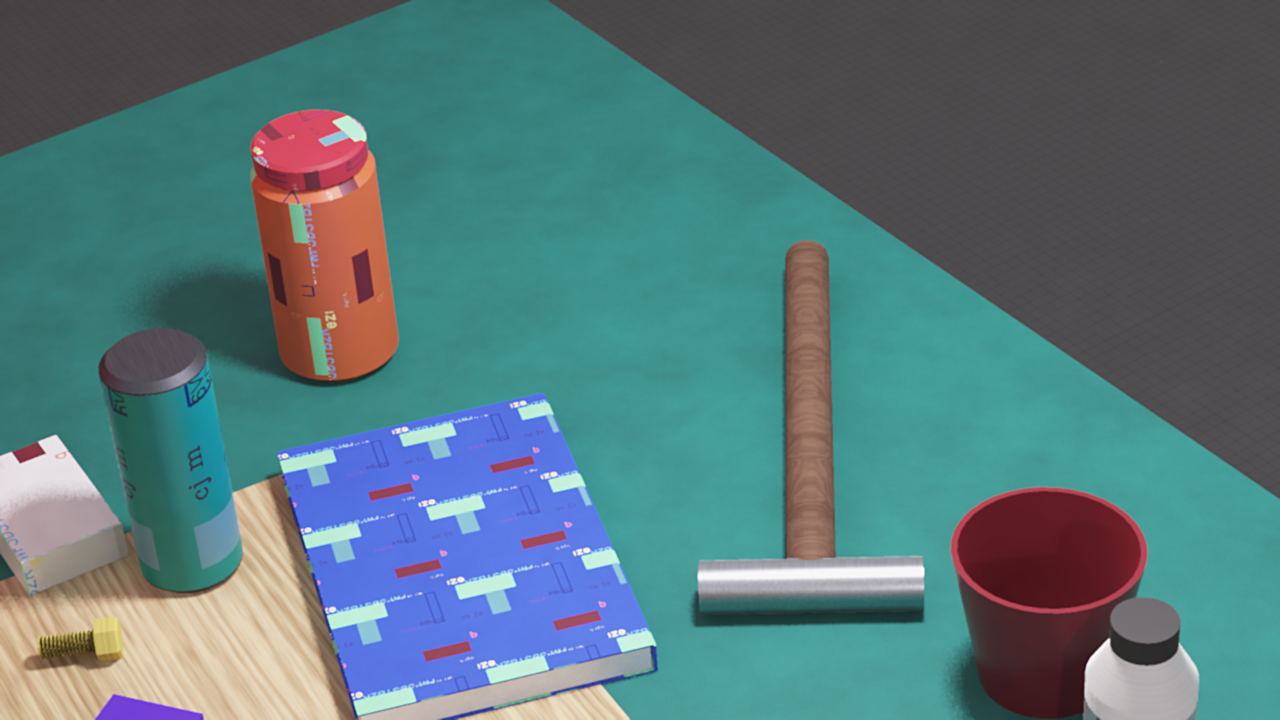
Give your best guess for how wide the jar is. Give it in m. Leave out the unit. 0.07
Can you estimate how long the jar is? Give it in m. Leave out the unit. 0.15
